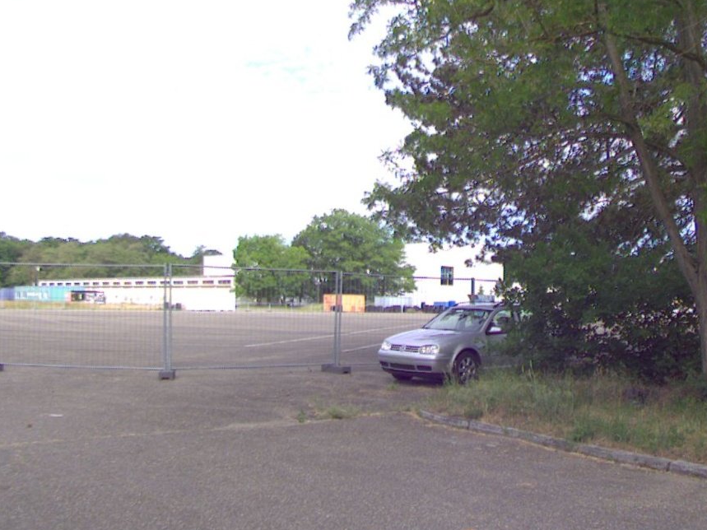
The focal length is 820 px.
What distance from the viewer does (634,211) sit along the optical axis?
1399 cm

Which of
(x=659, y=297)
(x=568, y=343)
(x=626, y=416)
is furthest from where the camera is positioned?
(x=568, y=343)

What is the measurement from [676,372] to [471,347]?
3.89 meters

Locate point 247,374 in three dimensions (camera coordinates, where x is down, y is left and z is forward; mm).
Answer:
(1977, 1957, 15190)

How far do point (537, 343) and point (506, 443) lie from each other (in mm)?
3903

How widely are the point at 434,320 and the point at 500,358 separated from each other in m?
2.99

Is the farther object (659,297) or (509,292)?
(509,292)

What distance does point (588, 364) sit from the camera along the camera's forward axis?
1308 cm

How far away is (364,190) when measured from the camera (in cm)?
1254

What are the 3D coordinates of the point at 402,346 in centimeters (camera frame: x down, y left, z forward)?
(138, -89, 1425)

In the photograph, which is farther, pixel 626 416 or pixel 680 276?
pixel 680 276

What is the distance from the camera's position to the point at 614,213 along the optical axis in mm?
13846

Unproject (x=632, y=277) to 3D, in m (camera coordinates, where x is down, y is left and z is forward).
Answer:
(0.17, -3.88, 11.20)

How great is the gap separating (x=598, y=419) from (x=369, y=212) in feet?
15.8

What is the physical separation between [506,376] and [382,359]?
3858mm

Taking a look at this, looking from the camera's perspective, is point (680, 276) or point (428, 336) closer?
point (680, 276)

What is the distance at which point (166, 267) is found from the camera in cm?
1472

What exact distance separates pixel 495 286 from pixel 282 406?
3521 millimetres

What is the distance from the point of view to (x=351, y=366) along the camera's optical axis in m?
17.4

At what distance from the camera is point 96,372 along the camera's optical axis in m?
15.3

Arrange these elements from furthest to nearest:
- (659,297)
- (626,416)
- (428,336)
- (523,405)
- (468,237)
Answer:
1. (468,237)
2. (428,336)
3. (659,297)
4. (523,405)
5. (626,416)

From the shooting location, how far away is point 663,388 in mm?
10606

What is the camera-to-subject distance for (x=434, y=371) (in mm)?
13890
